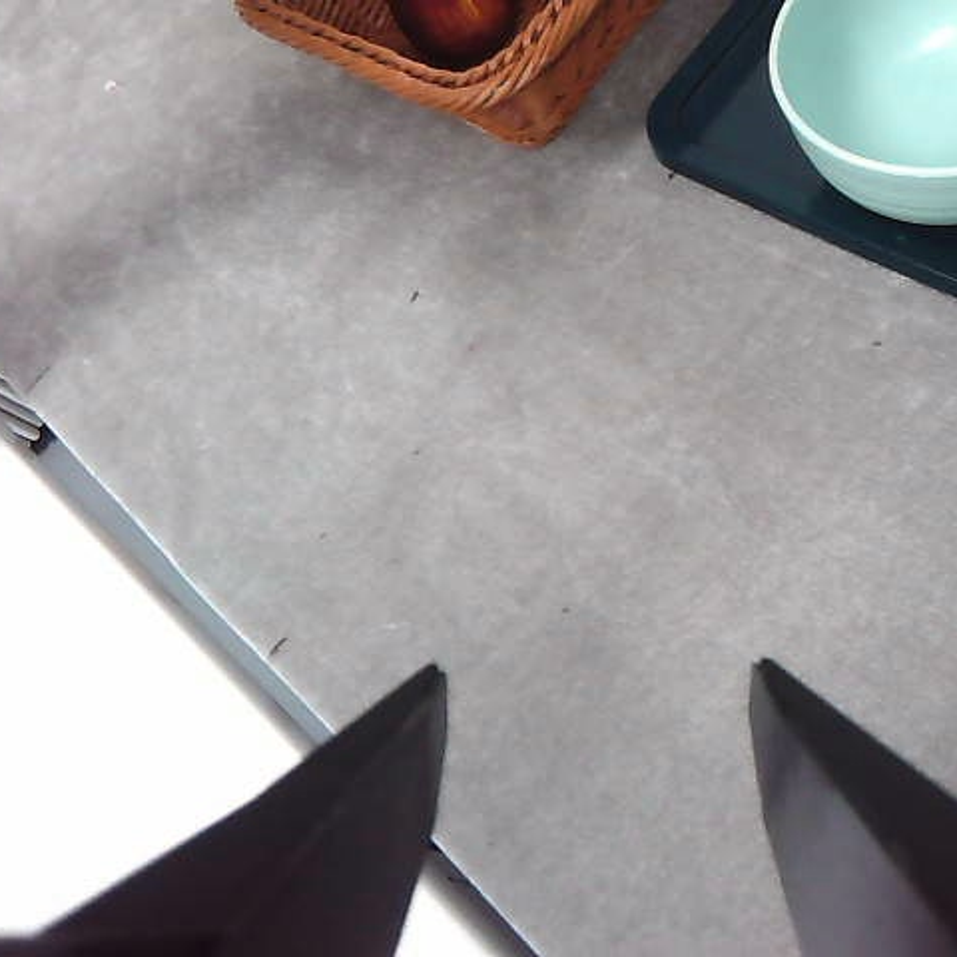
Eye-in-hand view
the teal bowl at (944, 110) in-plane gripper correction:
right by 5in, up by 3in
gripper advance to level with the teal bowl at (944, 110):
10in
